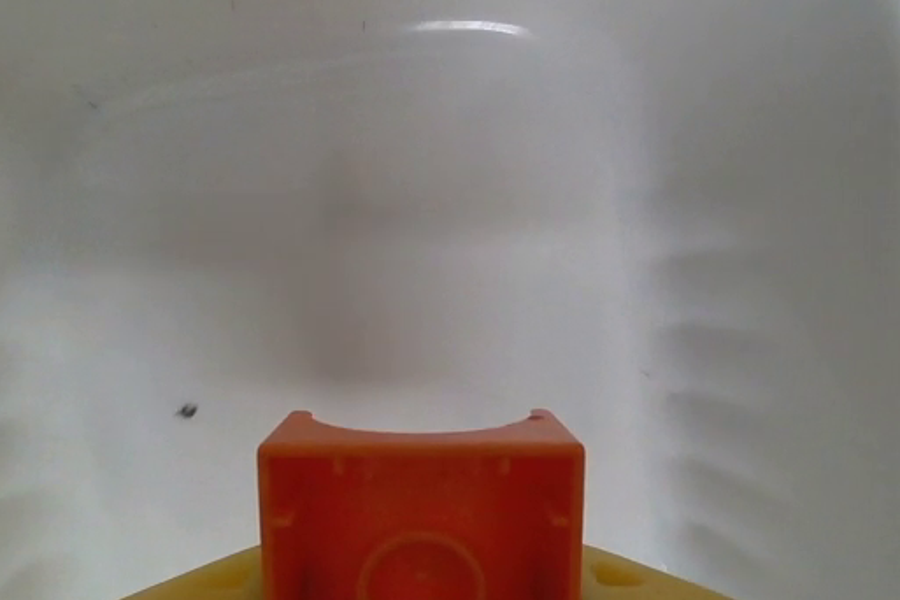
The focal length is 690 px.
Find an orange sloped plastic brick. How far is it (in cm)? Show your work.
Pixel: (421, 553)
Endpoints: (265, 580), (578, 580)
Apparent span = 578 - 265 = 313 px
True span ≈ 2.8 cm
Distance from the camera = focal length * true span / apparent span = 690 * 2.8 / 313 = 6.2 cm
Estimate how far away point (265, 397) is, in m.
0.145
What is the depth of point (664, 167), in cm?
13.5
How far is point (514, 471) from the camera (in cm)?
6.4
